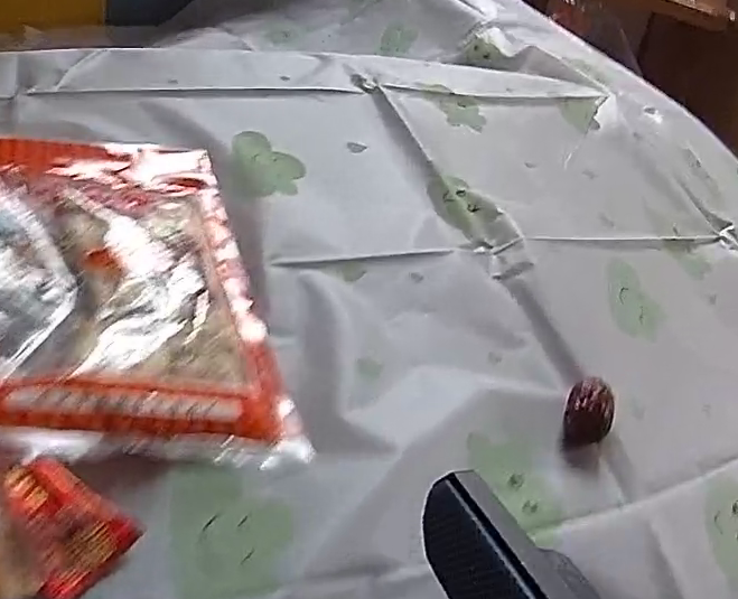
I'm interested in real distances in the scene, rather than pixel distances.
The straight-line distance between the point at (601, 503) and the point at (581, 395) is 5 cm.
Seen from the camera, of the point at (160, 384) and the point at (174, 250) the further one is the point at (174, 250).
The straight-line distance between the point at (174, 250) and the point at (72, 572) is 16 cm.
